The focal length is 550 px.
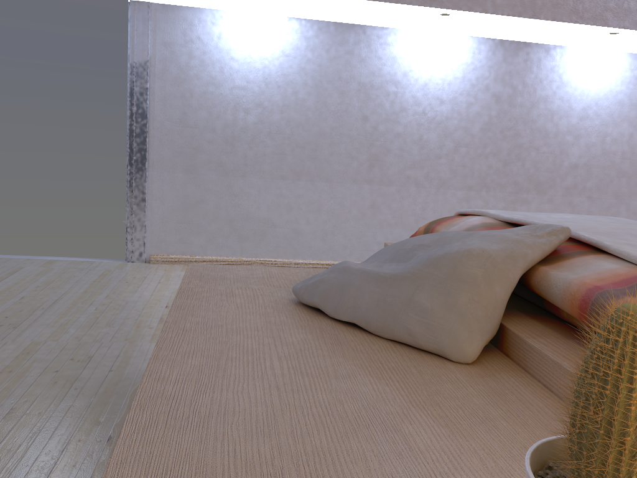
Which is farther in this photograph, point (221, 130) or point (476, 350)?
point (221, 130)

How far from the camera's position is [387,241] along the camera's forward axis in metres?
3.09

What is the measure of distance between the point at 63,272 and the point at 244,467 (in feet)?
7.52

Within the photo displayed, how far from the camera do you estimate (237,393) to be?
0.80 metres

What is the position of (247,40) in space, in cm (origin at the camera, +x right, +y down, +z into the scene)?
(-36, -101, 281)

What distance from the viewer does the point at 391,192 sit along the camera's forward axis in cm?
305

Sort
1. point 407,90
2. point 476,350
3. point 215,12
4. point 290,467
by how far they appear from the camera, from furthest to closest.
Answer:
point 407,90 > point 215,12 > point 476,350 > point 290,467

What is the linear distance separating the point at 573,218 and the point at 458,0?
1.59 meters

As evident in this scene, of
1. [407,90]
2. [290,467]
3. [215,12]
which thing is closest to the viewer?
[290,467]

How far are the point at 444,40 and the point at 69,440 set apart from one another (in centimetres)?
260

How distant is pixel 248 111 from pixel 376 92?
2.26 feet

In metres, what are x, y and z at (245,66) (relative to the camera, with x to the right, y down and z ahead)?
(-0.37, -0.88, 2.83)

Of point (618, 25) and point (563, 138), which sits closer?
point (618, 25)

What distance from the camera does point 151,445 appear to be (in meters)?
0.65

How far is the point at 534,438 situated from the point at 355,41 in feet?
8.24

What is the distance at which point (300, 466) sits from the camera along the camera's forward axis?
2.07 feet

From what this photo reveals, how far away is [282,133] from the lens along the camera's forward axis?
9.55ft

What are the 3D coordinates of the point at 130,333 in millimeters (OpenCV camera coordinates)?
(-636, 322, 1871)

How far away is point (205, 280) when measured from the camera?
1435 millimetres

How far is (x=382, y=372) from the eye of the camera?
916 millimetres

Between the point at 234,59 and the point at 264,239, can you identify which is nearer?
the point at 234,59

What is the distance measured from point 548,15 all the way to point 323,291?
231 centimetres

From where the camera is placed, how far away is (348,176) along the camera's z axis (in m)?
3.00
